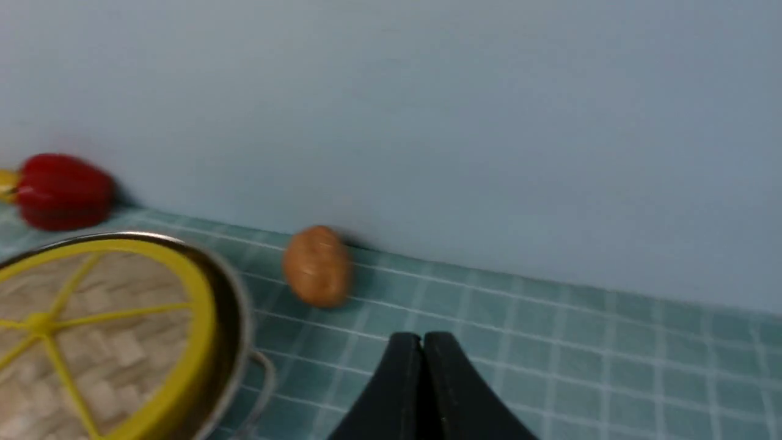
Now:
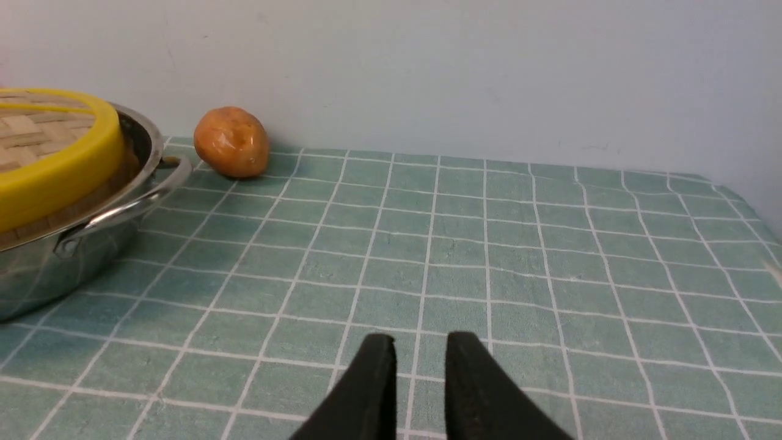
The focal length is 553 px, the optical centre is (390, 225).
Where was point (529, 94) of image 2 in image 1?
[621, 244]
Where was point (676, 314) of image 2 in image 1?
out of view
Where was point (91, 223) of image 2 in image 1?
out of view
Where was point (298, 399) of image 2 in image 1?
out of view
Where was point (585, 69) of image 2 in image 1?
[687, 235]
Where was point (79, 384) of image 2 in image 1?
out of view
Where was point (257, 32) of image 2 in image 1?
[343, 160]
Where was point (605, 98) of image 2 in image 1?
[702, 258]
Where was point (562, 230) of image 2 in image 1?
[633, 406]
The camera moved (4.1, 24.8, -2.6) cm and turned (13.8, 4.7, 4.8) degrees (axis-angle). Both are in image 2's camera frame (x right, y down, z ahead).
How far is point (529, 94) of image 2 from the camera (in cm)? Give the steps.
Same point in image 1: (621, 244)
Lens distortion: small
With the camera's turn undone = (621, 244) rotated by (-13.8, -4.7, -4.8) degrees = (582, 360)
Parallax in y = 360 − 94 = 266 px
Pixels from centre = 360 − 225 = 135 px
Depth = (focal length × move down − pixels from centre × move ahead) / parallax = (553 × 24.8 − 135 × (-2.6)) / 266 = (13714.4 − (-351)) / 266 = 14065.4 / 266 = 52.9 cm
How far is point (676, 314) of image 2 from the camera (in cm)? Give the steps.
Same point in image 1: out of view, so can't triangulate
Depth by eye ≈ 39.0 cm
